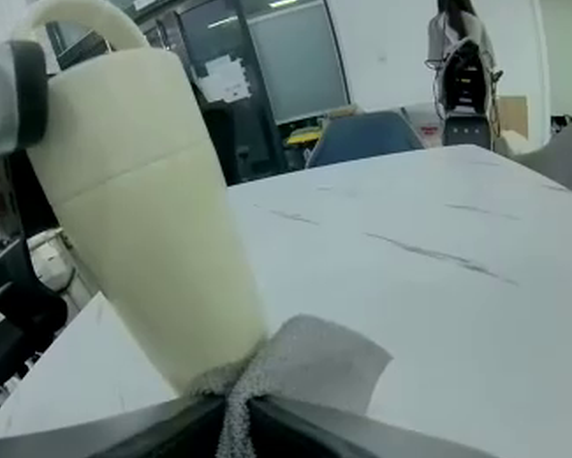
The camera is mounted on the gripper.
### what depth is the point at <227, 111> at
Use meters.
1.117 m

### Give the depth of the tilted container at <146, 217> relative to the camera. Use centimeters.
8.1 cm

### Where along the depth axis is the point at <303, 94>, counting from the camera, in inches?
115.5 in

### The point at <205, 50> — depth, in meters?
2.715 m

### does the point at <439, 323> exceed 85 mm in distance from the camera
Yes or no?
yes

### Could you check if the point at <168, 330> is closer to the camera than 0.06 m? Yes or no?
no

